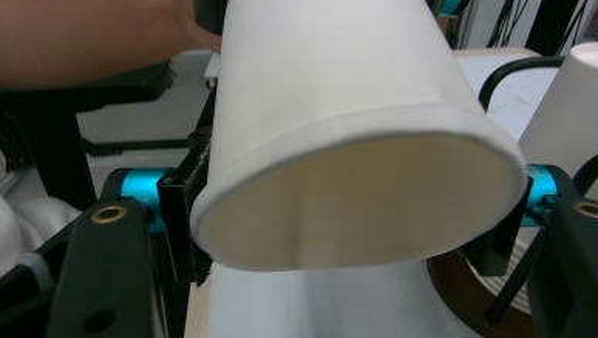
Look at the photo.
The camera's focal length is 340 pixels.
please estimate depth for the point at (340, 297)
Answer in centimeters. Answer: Looks like 21.0 cm.
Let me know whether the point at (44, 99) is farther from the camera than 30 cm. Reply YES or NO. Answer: YES
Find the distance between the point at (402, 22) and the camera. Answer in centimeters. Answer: Roughly 7.7 cm.
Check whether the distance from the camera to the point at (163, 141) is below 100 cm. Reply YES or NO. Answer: NO
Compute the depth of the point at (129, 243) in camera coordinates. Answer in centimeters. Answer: Its depth is about 6.1 cm.
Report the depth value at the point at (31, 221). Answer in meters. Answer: Depth: 0.299 m.
